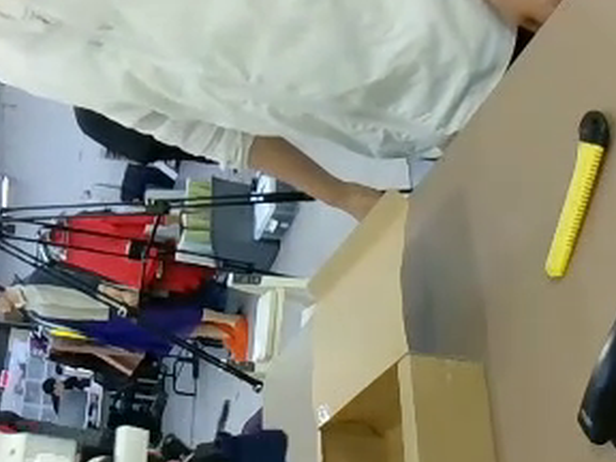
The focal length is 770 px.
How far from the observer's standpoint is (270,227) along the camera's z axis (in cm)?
431.6

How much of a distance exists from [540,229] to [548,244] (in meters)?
0.022

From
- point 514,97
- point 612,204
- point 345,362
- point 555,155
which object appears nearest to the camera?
point 612,204

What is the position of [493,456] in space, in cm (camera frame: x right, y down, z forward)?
(17.4, 20.7, 68.6)

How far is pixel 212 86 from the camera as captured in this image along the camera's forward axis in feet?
2.890

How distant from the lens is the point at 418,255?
3.006 feet

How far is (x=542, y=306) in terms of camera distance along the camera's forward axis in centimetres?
66.7

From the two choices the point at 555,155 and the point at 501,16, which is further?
the point at 501,16

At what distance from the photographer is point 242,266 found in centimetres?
422.7

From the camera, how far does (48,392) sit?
5.900 metres

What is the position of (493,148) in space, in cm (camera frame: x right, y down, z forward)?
(19.2, -8.8, 79.1)

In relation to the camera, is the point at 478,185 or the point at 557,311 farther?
the point at 478,185

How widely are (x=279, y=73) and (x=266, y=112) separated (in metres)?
0.070

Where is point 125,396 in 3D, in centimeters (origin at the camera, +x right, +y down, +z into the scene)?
(-142.9, 127.6, 582.7)

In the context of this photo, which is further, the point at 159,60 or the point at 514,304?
the point at 159,60

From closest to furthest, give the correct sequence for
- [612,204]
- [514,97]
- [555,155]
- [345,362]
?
[612,204] → [555,155] → [514,97] → [345,362]

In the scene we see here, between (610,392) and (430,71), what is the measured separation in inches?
19.10

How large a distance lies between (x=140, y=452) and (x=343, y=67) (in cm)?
47.6

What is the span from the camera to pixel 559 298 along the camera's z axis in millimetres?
644

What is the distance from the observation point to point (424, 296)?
0.883 meters

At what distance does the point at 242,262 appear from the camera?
425.2cm

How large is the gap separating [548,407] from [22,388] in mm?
5940

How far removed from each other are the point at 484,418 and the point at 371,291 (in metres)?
0.197
